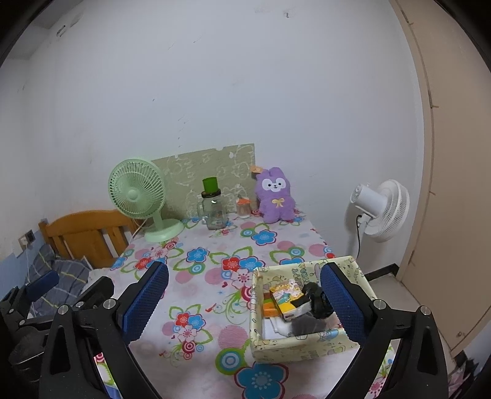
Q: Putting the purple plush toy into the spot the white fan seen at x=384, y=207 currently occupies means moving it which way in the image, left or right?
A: right
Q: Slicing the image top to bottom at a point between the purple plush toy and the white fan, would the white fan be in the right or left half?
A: right
